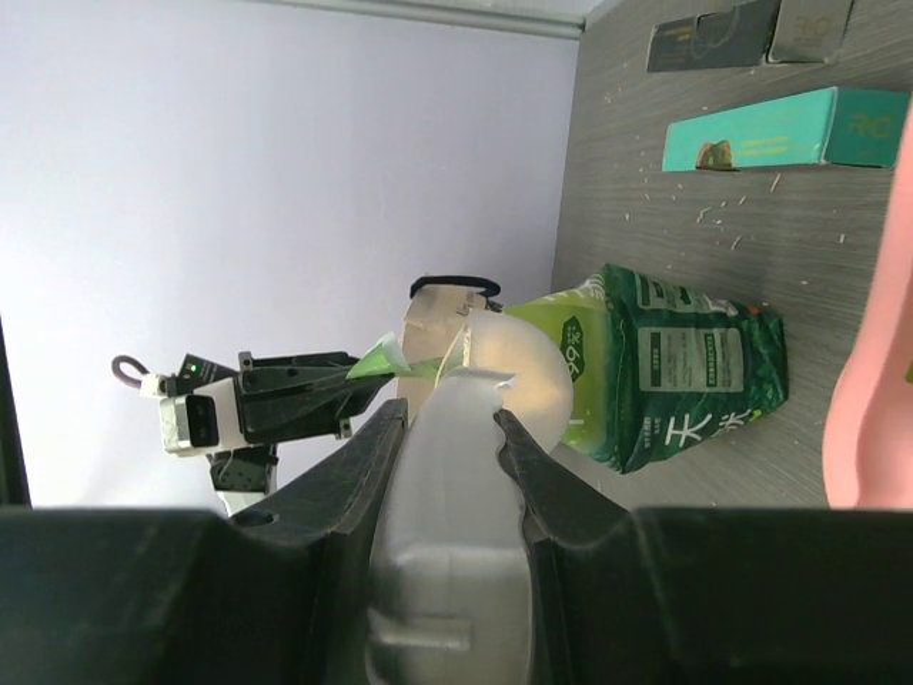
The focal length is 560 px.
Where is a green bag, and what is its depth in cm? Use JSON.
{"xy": [674, 367], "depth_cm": 39.7}
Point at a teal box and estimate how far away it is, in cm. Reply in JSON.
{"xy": [850, 127], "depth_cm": 30.1}
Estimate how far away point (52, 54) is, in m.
0.831
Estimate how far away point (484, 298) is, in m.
0.849
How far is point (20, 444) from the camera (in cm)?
95.1
